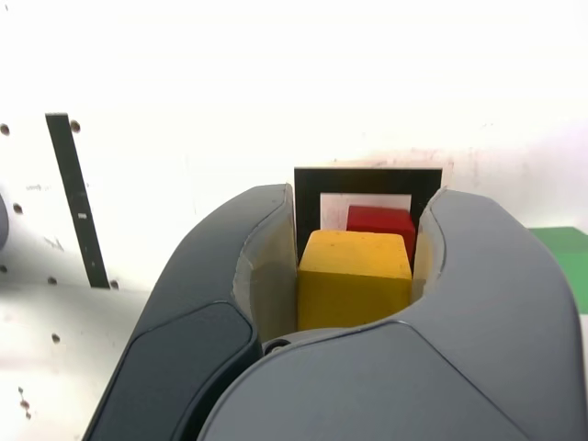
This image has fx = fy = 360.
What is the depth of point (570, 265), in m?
0.20
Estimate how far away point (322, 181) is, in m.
0.25
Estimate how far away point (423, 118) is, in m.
0.22
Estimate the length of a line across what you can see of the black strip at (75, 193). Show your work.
Physical span ≈ 14.7 cm
Opposite edges: (56, 114), (98, 286)
Span in the image = √((98 − 56)² + (286 − 114)²) = 177 px
